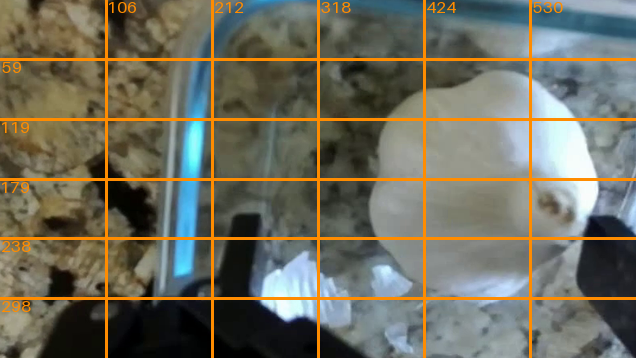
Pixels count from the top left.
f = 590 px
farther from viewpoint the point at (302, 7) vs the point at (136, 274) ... The point at (136, 274).
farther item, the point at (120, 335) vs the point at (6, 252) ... The point at (6, 252).
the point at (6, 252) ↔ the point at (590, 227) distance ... 18.6 centimeters.
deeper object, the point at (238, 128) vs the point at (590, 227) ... The point at (238, 128).
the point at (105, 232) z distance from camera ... 19.9 centimeters.
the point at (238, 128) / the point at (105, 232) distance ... 6.0 centimeters.
